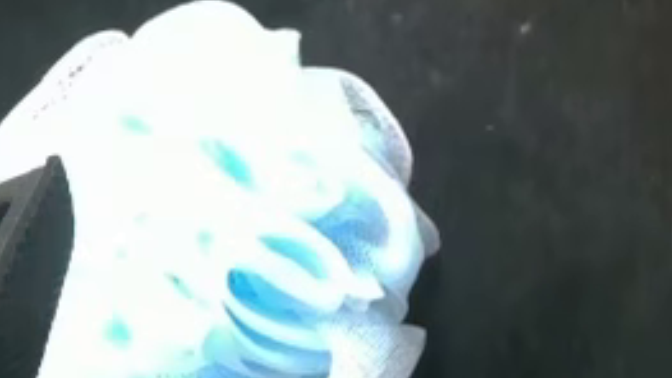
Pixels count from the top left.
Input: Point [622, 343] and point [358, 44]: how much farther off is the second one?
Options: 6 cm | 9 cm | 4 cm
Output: 9 cm
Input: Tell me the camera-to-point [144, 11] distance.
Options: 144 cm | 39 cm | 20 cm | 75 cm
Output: 39 cm
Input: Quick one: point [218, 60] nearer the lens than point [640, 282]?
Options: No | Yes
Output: Yes
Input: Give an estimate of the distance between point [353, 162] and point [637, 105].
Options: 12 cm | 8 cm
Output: 12 cm
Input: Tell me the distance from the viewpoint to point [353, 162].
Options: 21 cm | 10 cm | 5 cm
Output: 21 cm
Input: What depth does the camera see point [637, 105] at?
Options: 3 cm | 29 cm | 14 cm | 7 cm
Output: 29 cm
